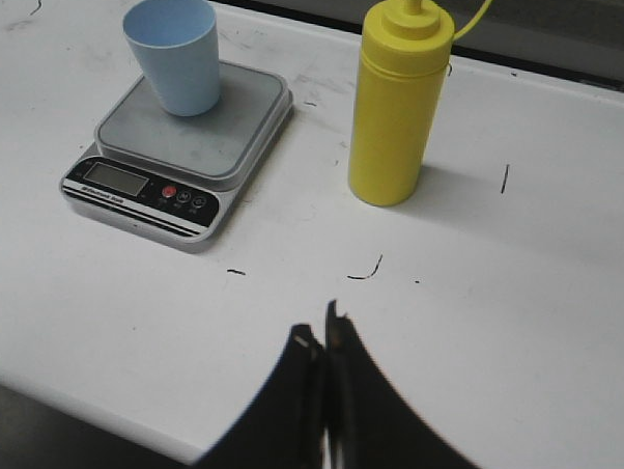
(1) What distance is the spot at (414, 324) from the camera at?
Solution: It's about 0.395 m away.
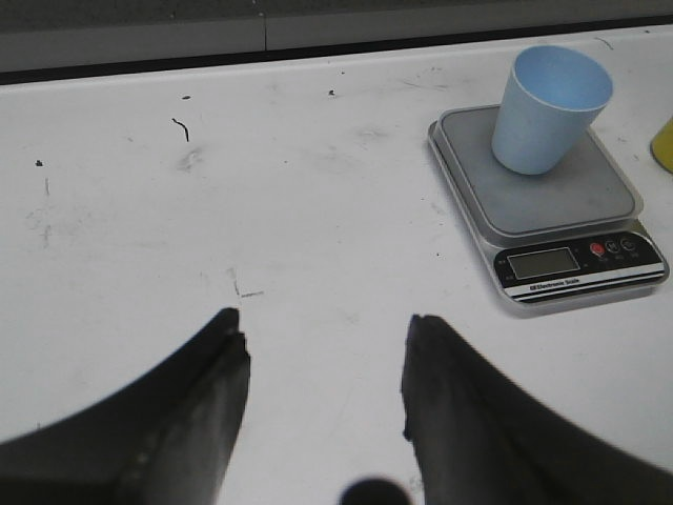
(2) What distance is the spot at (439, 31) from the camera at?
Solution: It's about 0.596 m away.
